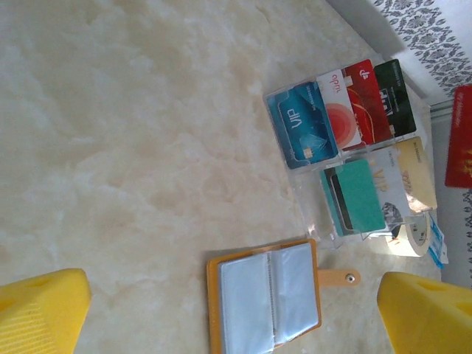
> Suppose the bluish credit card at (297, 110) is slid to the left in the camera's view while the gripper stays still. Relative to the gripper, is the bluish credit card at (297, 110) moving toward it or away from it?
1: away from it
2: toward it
2: toward it
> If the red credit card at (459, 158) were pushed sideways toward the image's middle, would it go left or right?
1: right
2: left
2: left
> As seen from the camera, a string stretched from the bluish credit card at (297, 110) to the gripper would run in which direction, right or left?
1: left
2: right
1: left
